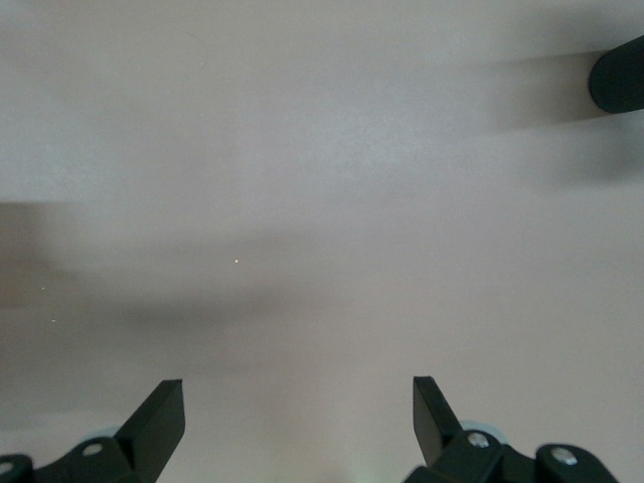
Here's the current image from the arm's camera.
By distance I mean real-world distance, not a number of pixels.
What is the Euclidean distance between the point at 77,87 and the point at 159,352? A rough figure will do.
0.43 m.

Looking at this photo, what's the depth of the point at 77,87? A rough figure will do.
0.57 m.

How far back from the lens is the point at 438,422? A rough figure will do.
0.12 m.

I'd like the distance from the camera to the point at 159,352. A rough figure will do.
0.64 m.

how far is it the point at 473,303 to the point at 32,418
A rough figure will do.
0.76 m.

